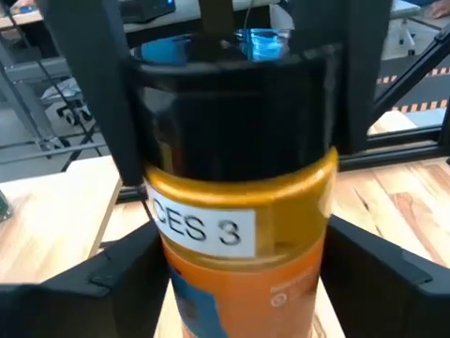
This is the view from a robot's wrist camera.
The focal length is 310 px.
does the black lid near column 236, row 89 fall within 100 mm of gripper tips
Yes.
